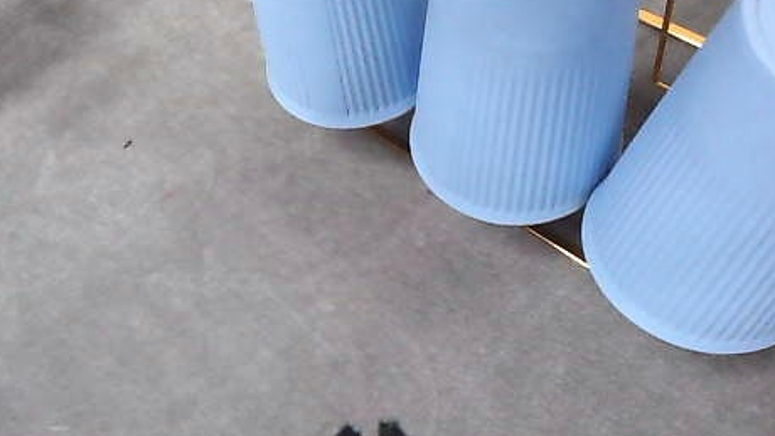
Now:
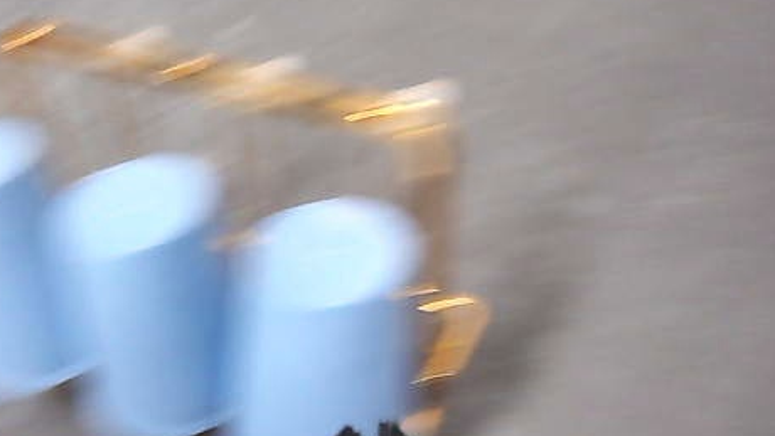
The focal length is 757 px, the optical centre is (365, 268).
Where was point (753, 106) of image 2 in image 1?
out of view
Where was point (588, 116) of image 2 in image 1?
out of view
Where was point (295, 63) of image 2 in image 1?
out of view
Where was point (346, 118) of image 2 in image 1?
out of view
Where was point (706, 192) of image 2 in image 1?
out of view
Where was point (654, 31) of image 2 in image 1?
out of view
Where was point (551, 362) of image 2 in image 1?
out of view
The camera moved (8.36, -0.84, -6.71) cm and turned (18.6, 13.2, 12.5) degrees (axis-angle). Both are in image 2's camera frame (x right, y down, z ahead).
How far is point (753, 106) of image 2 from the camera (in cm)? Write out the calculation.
Same point in image 1: out of view, so can't triangulate
Depth ≈ 52.3 cm
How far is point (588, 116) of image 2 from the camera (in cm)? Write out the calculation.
Same point in image 1: out of view, so can't triangulate
Depth ≈ 53.7 cm
